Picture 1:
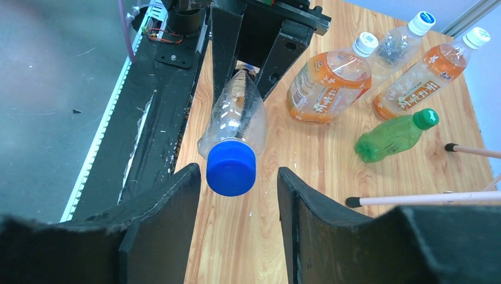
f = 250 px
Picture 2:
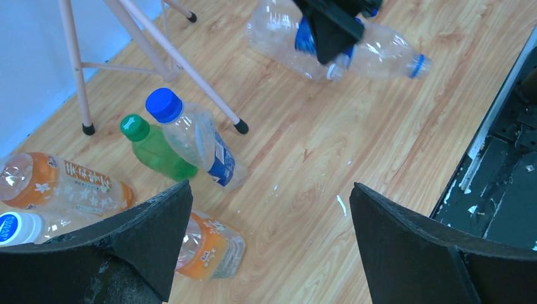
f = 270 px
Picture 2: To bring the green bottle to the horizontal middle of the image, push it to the right.
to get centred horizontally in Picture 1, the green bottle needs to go left.
